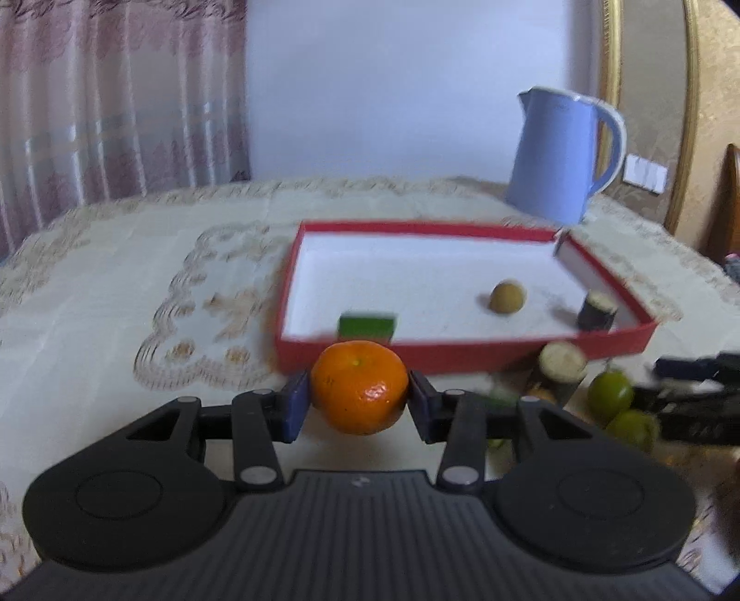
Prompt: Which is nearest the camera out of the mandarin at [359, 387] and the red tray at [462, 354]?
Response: The mandarin.

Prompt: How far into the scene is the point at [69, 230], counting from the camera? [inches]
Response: 16.7 inches.

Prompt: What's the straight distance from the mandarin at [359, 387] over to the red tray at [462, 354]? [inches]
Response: 3.9 inches.

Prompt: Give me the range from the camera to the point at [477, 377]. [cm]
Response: 21.8 centimeters.

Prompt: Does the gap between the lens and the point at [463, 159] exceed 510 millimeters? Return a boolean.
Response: True

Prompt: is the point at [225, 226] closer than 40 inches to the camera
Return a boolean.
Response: True

